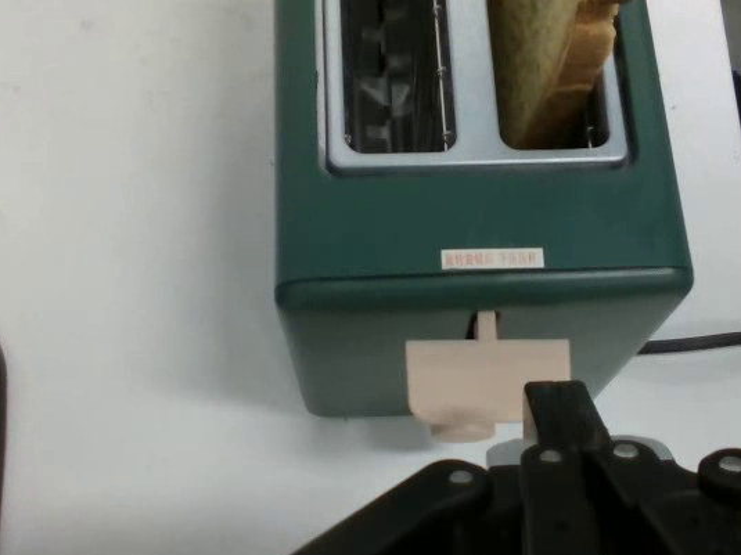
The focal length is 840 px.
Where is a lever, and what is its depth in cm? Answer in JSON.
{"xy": [482, 381], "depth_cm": 24.8}
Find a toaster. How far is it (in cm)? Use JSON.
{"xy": [482, 298], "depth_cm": 24.6}
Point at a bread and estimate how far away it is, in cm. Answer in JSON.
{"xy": [551, 69], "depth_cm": 26.9}
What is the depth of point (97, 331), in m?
0.396
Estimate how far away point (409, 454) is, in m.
0.384
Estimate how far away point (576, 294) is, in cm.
24.8
